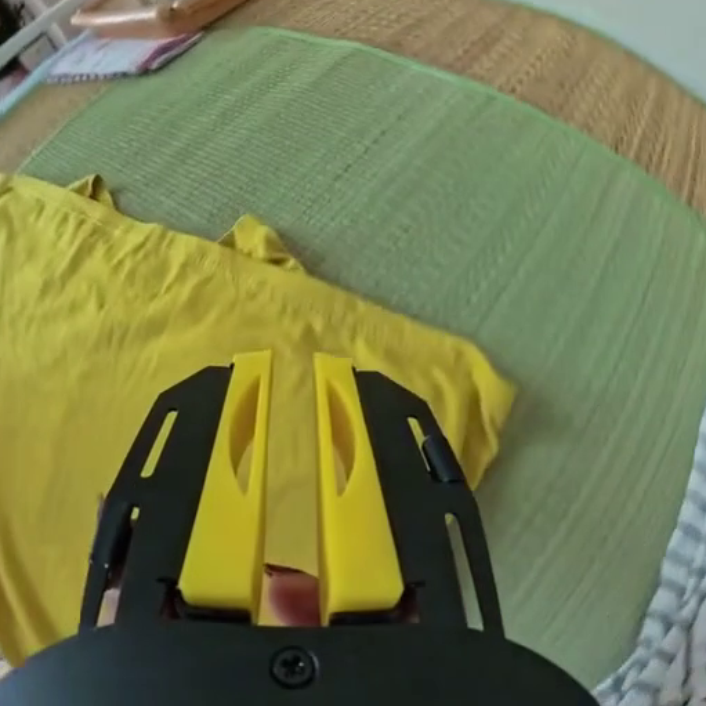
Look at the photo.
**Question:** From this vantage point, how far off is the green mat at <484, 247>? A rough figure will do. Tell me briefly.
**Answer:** Depth: 309mm.

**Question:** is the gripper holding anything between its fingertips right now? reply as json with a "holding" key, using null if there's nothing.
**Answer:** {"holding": null}

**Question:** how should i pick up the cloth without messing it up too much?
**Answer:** pinch it gently near an edge or corner and lift slowly so it doesn't bunch up.

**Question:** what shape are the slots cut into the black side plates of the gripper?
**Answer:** they're long, narrow slots.

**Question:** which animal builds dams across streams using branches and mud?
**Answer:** a beaver

